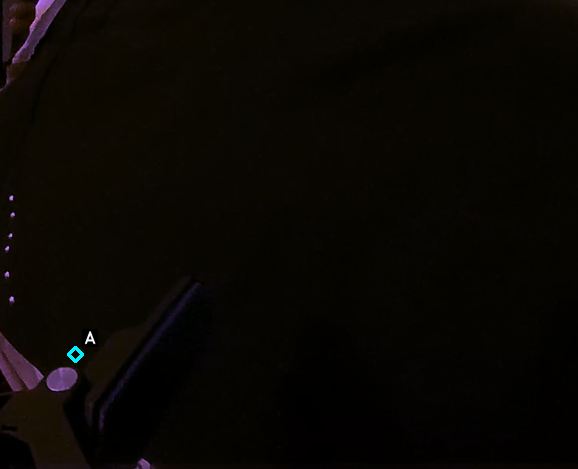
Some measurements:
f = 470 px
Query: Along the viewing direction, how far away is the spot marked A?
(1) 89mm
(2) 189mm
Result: 2
